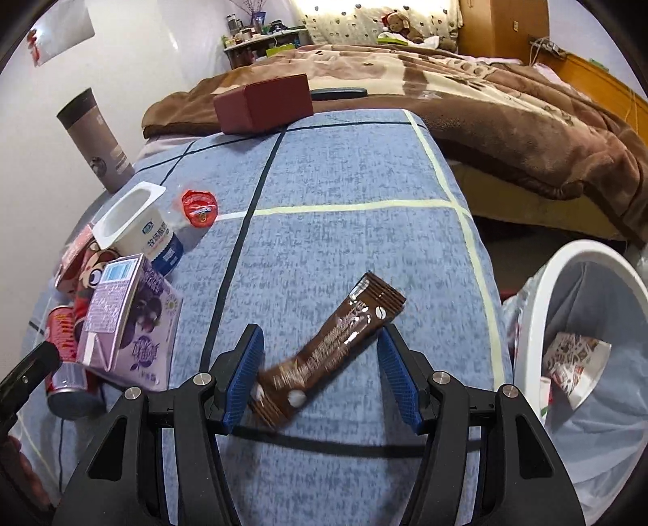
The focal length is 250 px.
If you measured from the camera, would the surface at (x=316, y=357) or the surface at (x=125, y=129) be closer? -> The surface at (x=316, y=357)
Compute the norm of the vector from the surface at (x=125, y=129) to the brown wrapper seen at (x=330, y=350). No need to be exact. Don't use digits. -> One thousand four hundred eighty-five millimetres
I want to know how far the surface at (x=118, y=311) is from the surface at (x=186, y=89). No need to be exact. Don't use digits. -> One thousand eight hundred seventy-three millimetres
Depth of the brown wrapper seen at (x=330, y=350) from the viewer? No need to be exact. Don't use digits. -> One hundred twelve millimetres
